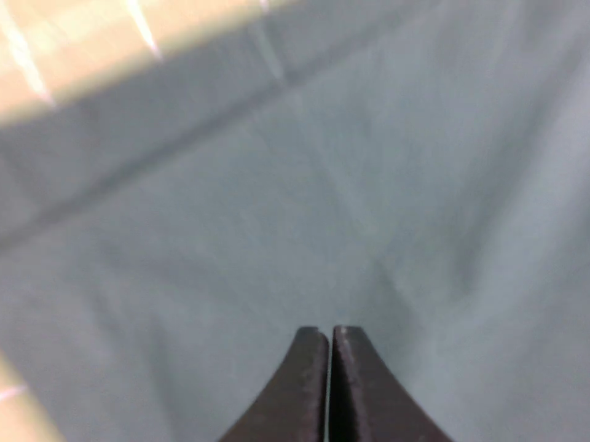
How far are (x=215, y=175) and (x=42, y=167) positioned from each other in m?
0.066

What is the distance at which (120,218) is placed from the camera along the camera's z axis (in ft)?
0.726

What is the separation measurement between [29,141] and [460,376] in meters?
0.193

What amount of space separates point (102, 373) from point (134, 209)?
6.7 cm

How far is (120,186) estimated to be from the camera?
220 millimetres

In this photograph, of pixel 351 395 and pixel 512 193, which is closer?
pixel 351 395

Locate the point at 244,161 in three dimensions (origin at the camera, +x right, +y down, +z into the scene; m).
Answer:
(-0.020, -0.024, 0.219)

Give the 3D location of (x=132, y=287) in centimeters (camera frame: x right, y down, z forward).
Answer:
(-6.4, 2.6, 22.3)

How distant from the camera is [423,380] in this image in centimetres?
22.1

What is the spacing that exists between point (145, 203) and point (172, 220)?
0.039 feet

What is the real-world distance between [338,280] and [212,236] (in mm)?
53

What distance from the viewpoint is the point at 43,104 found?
0.719 ft

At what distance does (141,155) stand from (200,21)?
56mm

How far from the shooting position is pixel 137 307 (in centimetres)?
22.3

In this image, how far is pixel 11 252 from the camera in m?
0.222

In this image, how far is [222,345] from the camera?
22.3 centimetres

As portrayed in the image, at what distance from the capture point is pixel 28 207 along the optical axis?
22.1 cm

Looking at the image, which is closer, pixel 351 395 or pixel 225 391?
pixel 351 395

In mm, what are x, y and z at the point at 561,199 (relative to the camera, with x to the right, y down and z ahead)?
(106, -9, 218)

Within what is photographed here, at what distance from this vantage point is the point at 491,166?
21.8 cm

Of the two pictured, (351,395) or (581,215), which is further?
(581,215)
